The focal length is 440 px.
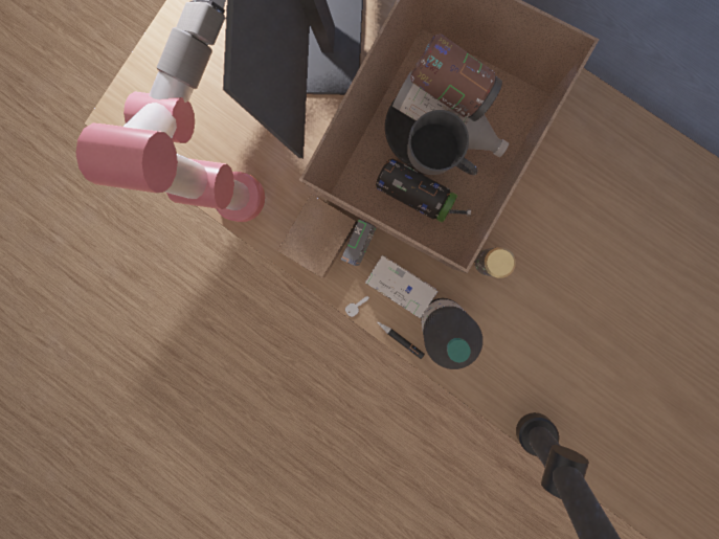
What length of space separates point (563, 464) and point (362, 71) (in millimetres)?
689

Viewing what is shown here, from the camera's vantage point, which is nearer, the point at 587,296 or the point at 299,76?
the point at 299,76

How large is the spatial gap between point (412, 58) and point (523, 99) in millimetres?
239

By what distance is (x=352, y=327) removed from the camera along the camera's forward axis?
1.784 metres

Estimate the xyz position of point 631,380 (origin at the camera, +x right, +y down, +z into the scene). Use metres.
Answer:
(0.535, 0.218, 0.854)

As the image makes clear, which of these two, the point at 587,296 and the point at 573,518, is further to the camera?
the point at 587,296

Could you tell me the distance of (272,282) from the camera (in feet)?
5.967

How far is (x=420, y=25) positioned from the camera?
86.5 cm

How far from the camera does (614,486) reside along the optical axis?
86.2 cm

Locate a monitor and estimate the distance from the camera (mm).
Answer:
[279, 37], 640 mm

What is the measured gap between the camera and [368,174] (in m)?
0.903

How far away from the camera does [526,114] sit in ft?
2.830

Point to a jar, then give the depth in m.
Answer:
[456, 79], 0.679 m

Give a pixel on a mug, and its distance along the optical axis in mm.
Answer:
(440, 143), 774 mm

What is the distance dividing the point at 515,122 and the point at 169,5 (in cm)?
76.9

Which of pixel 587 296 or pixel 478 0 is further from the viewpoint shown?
pixel 587 296

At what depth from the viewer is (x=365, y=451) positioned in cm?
178.9

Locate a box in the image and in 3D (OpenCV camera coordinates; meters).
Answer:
(358, 243), at (-0.001, -0.049, 0.832)

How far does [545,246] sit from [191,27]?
74.3 cm

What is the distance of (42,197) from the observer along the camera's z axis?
1.929 m

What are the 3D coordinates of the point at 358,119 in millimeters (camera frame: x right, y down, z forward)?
(-1, -276, 813)
